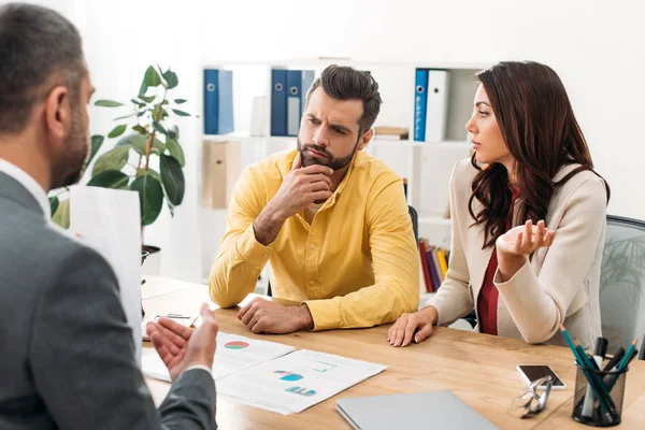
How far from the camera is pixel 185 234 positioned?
13.6 feet

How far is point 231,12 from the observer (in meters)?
4.07

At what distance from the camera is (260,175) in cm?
216

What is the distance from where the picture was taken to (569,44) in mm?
3564

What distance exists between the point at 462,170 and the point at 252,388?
3.43ft

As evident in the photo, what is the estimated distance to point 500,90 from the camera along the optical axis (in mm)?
1951

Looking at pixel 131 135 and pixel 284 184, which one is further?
pixel 131 135

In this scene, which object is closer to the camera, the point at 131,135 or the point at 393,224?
the point at 393,224

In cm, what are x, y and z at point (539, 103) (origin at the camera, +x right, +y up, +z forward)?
(56, 29, 194)

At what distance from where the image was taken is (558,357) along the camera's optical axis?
159cm

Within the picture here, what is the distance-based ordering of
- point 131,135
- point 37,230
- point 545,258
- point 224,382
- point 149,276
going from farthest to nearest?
point 131,135
point 149,276
point 545,258
point 224,382
point 37,230

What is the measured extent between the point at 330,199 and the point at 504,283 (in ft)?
2.03

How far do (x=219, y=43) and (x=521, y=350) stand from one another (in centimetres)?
294

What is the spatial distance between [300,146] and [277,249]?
30cm

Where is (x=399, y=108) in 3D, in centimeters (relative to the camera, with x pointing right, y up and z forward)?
(39, 55, 387)

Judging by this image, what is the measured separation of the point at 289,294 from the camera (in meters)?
2.18

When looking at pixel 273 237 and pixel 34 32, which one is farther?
pixel 273 237

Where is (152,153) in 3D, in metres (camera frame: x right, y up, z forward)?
(-0.80, 0.29, 3.57)

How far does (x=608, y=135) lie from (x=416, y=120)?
35.6 inches

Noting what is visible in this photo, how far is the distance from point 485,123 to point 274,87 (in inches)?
73.3

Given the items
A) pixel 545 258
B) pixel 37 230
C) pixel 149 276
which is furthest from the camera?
pixel 149 276

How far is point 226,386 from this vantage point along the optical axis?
1.36 metres

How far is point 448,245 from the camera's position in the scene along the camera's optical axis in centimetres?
384
